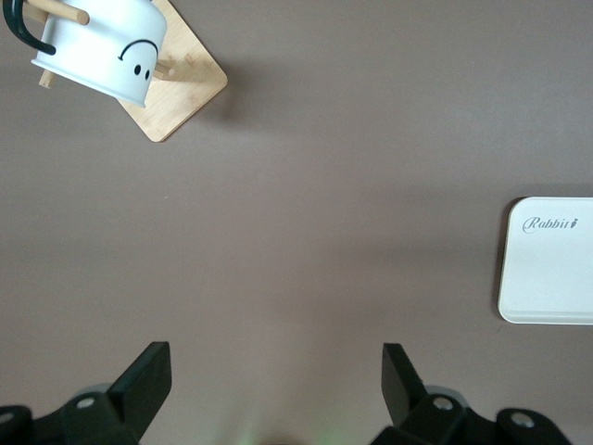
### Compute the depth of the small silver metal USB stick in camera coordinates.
Not visible

### Do you have the cup in sight? Return a boolean.
True

